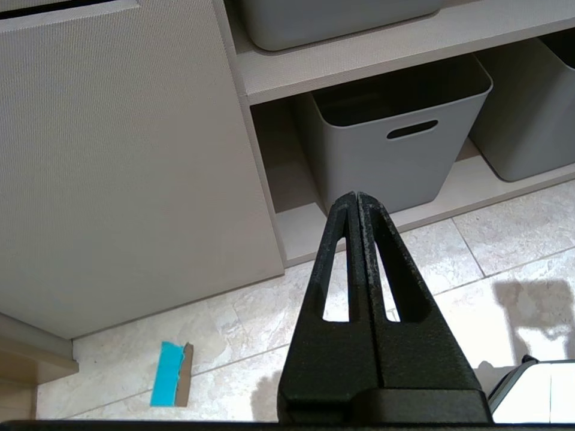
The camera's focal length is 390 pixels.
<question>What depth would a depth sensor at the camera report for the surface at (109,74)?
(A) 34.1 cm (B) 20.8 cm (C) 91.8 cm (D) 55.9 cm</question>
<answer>A</answer>
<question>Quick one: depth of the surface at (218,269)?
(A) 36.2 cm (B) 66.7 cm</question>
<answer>B</answer>
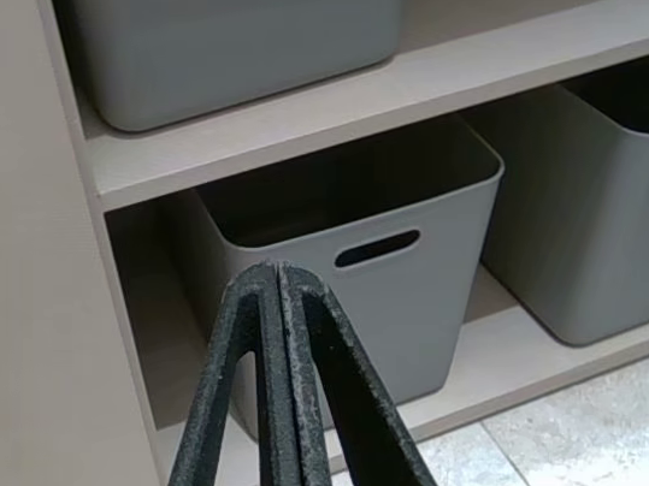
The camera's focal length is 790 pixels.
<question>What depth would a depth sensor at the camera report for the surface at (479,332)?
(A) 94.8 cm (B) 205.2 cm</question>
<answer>A</answer>
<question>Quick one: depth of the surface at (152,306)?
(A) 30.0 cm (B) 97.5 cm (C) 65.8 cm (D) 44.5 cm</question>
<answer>B</answer>
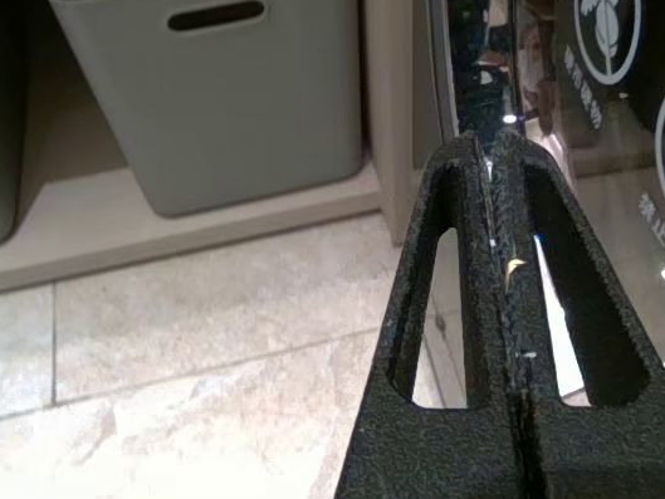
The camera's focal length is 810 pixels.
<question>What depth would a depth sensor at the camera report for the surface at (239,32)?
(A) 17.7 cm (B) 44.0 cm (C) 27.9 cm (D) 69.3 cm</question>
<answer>D</answer>
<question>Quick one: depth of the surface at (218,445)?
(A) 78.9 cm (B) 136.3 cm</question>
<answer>A</answer>
